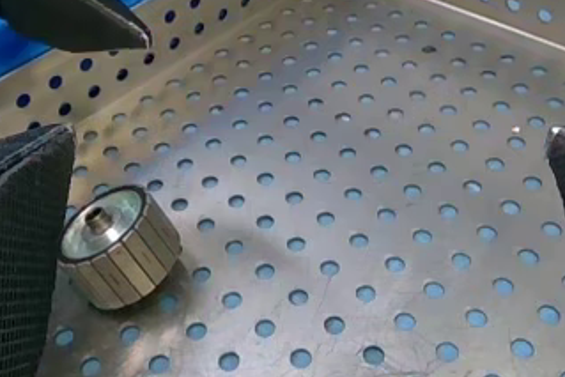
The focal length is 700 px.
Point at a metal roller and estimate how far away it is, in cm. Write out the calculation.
Location: (123, 246)
Edges: (74, 282), (163, 216)
Span in the image = sqrt((163 - 74)^2 + (282 - 216)^2) = 111 px
Actual span: about 3.3 cm
Distance from the camera = focal length * actual span / span in the image = 700 * 3.3 / 111 = 20.8 cm
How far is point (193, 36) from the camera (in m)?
0.320
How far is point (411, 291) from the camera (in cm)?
20.9
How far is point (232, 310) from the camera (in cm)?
21.4
